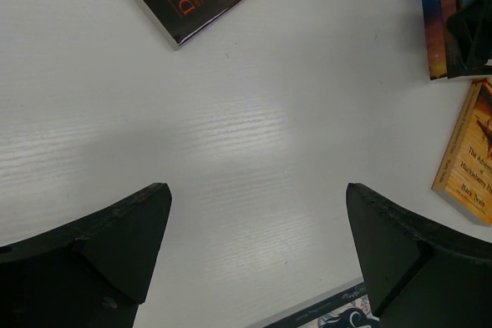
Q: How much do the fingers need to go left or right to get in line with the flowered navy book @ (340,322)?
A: 8 centimetres to the right
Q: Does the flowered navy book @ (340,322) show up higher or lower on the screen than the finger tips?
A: lower
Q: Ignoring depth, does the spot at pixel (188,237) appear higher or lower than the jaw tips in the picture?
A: lower
